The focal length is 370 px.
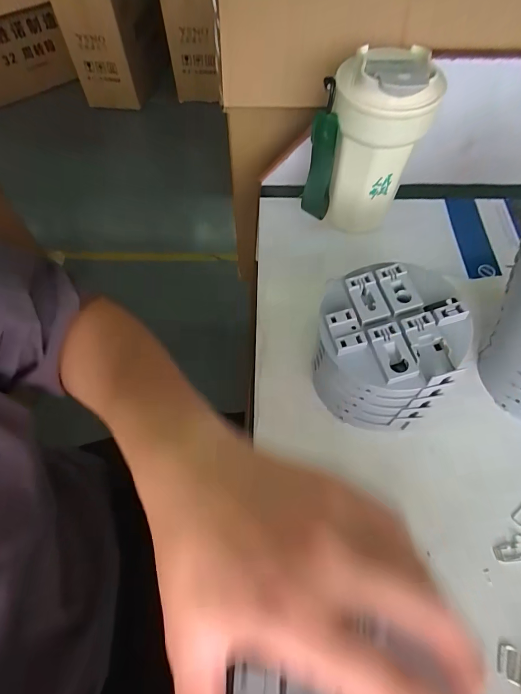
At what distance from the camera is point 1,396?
9.54 inches

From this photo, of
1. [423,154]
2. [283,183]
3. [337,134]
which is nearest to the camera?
[337,134]

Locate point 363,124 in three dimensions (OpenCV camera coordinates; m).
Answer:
(0.086, -0.184, 0.306)

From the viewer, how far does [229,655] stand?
154mm

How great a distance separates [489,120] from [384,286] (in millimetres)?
270

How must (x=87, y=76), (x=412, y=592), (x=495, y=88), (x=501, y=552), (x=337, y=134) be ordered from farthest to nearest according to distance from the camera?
(x=87, y=76), (x=495, y=88), (x=337, y=134), (x=501, y=552), (x=412, y=592)

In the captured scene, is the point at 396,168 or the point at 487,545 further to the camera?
the point at 396,168

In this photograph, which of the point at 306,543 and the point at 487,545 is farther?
the point at 487,545

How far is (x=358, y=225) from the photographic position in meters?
0.410

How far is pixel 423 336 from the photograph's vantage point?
0.250 meters

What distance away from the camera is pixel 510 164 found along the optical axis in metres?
0.432

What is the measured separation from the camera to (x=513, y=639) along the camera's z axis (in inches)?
9.06

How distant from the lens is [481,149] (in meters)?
0.415

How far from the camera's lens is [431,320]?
0.253 metres

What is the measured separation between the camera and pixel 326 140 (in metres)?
0.330

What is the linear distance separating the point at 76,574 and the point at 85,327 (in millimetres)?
213

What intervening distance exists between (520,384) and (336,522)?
0.718ft

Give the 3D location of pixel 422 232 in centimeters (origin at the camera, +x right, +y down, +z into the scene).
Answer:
(17.9, -12.7, 40.9)

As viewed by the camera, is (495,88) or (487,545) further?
(495,88)

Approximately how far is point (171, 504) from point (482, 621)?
216mm

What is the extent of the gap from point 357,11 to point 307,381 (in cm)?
38.9

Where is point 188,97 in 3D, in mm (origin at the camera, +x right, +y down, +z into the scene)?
(-400, -1382, 2046)

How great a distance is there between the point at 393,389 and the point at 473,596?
144 mm
